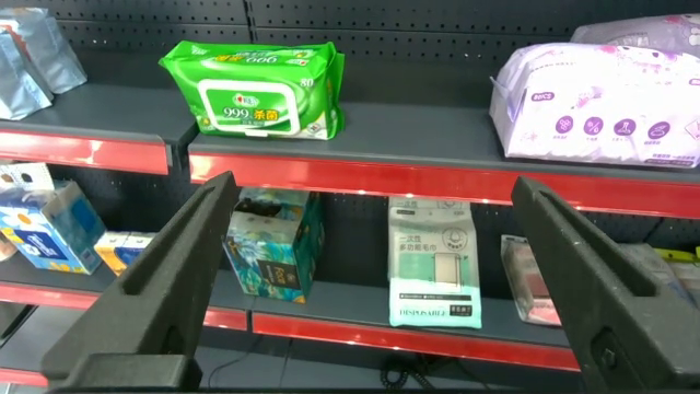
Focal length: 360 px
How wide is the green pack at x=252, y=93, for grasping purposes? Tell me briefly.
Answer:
That'd be about 10.7 cm.
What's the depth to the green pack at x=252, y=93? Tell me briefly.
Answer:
I'd say 40.1 cm.
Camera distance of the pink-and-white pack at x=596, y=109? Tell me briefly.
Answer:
Estimated at 37.1 cm.
